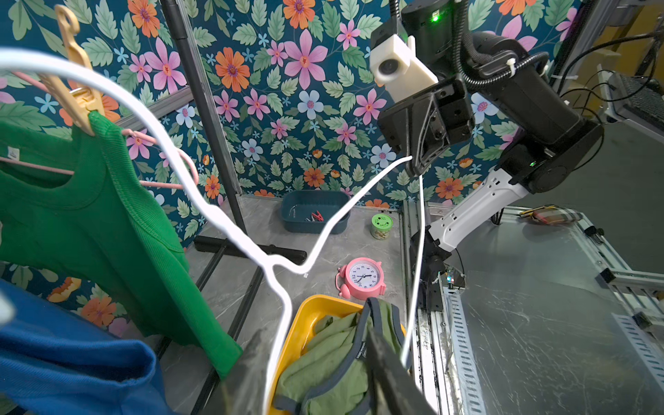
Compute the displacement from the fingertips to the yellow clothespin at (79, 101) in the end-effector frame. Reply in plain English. Approximately 0.180 m left, 0.078 m up and 0.126 m forward.
